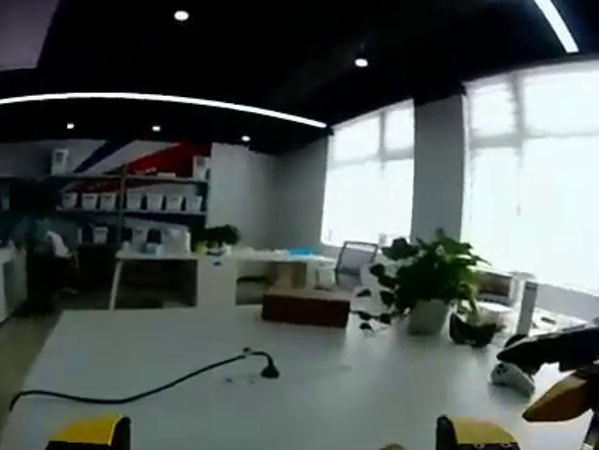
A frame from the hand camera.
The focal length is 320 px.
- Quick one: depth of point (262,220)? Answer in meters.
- approximately 6.451 m
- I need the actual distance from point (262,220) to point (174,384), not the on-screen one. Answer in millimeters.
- approximately 5981 mm
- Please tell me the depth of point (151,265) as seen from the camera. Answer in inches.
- approximately 187.3 in
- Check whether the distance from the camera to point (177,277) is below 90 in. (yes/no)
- no
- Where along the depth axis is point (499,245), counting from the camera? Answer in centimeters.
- approximately 229.9 cm
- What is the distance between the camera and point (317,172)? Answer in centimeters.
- approximately 525.7 cm
